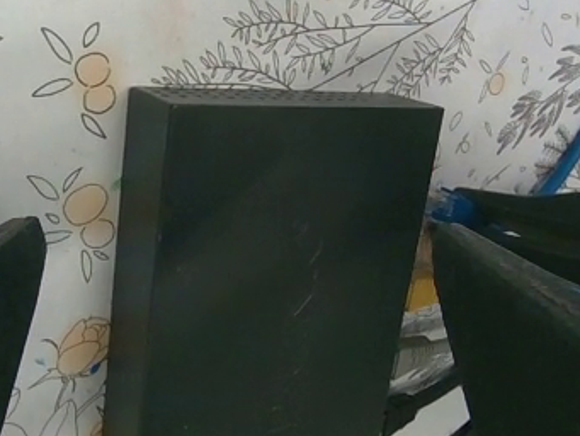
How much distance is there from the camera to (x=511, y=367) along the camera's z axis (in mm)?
111

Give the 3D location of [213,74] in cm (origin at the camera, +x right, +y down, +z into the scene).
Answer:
(-2.2, -4.1, 18.8)

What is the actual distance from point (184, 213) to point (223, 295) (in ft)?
0.10

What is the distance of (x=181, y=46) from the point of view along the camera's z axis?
17.9 cm

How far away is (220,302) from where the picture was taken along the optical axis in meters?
0.19

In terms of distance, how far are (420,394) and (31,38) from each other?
0.22m

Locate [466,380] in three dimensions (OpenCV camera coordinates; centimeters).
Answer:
(3.3, 3.0, 13.2)

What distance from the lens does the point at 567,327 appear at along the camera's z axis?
0.09 m

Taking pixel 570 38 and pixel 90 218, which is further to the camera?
pixel 570 38

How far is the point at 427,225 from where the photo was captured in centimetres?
25.6

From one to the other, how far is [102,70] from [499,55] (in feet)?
0.54

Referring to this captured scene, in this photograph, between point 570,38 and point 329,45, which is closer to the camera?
point 329,45

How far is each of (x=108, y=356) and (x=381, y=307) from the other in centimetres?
9.1

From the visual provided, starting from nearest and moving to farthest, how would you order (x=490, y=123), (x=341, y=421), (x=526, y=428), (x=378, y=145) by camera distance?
1. (x=526, y=428)
2. (x=378, y=145)
3. (x=341, y=421)
4. (x=490, y=123)

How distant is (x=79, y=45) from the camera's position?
16.2 cm

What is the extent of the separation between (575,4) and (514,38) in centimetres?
4.2

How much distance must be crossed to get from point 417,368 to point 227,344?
13.0cm

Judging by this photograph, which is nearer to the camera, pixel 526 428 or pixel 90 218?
pixel 526 428

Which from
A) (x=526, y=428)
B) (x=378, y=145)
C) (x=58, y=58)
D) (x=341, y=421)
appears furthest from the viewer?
(x=341, y=421)

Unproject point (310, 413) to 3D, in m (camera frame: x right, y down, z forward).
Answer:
(0.006, 0.063, 0.226)

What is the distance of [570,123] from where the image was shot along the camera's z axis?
1.025ft

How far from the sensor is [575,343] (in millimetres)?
89

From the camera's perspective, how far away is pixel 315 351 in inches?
8.57
